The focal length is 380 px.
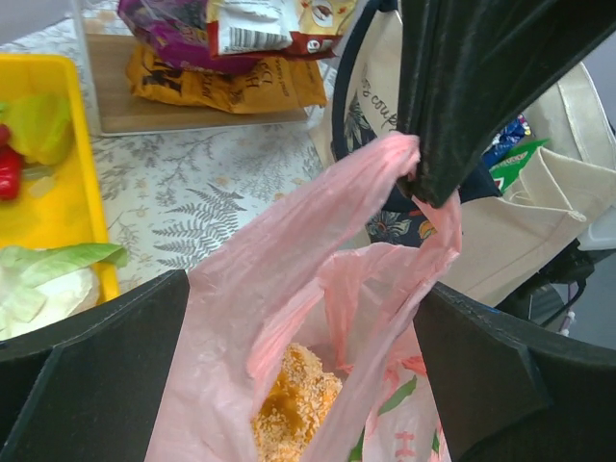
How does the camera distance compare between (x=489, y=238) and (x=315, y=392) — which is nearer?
(x=315, y=392)

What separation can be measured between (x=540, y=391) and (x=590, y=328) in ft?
2.071

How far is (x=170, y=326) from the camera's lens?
13.2 centimetres

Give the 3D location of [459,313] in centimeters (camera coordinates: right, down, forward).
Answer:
(4.4, 2.2, 10.3)

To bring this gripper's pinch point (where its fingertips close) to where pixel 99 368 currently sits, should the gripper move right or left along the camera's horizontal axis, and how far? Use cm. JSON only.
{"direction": "left", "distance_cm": 4.5}

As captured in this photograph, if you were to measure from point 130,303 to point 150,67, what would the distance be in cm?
46.8

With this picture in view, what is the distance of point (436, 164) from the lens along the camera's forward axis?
0.096 m

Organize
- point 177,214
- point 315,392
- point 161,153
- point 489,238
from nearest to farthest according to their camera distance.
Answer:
point 315,392, point 489,238, point 177,214, point 161,153

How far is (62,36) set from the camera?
21.01 inches

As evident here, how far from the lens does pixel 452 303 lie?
4.32 inches

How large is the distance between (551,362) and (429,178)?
5.0 cm

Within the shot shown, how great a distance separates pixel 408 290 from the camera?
0.126 m

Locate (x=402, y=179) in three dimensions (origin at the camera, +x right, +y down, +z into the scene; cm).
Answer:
(2.8, -1.5, 10.4)

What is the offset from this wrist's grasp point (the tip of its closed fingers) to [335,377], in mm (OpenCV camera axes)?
(31, 106, 175)

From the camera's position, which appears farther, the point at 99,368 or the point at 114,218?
the point at 114,218

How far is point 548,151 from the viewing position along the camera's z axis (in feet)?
0.969

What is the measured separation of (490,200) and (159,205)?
347mm

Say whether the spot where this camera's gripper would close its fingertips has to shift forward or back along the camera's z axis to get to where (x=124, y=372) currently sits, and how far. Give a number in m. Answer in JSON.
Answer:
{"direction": "back", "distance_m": 0.051}

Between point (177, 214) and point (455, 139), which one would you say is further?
point (177, 214)

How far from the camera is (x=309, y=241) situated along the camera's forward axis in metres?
0.115

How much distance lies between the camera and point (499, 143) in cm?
43.3

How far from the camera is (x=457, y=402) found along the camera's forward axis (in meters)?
0.104

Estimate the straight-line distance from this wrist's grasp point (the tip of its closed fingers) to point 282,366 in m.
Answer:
0.177

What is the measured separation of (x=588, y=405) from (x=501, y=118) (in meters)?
0.076

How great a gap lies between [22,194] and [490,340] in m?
0.459

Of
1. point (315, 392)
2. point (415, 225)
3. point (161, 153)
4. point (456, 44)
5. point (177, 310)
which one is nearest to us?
point (456, 44)

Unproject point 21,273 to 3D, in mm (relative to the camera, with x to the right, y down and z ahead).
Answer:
(-207, 29, 276)
